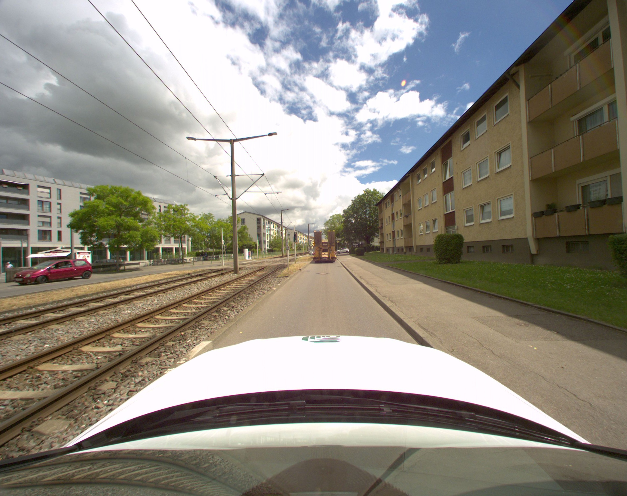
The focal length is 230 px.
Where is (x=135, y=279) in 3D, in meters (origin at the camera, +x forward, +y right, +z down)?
(14.28, -11.12, 2.00)

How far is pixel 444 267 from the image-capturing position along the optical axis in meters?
12.5

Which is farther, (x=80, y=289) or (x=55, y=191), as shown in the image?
(x=55, y=191)

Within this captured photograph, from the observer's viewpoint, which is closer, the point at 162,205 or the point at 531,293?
the point at 531,293

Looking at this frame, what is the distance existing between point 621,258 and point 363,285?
263 inches

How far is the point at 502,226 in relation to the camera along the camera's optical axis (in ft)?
44.2

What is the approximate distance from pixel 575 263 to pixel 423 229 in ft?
50.9

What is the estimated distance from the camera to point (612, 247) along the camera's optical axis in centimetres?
559

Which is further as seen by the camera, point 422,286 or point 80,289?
point 80,289

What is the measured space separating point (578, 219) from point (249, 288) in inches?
531

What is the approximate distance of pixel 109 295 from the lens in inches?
361

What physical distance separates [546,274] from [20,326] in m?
15.3

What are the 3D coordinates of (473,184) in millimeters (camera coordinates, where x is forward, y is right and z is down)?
(15980, 10638, -4181)

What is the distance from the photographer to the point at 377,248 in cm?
5583

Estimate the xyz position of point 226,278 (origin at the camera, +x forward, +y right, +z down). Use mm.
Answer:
(14614, -5724, 1946)

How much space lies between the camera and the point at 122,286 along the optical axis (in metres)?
11.4

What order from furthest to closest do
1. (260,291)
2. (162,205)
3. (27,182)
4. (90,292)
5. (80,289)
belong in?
(162,205) → (27,182) → (80,289) → (90,292) → (260,291)

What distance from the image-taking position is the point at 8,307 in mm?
7229

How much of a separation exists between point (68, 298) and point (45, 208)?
5813 cm

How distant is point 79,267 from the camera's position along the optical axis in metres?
16.3

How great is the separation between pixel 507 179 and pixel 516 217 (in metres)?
2.18

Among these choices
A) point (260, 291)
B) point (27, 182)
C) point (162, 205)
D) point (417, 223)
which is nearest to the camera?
point (260, 291)

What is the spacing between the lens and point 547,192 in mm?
11191
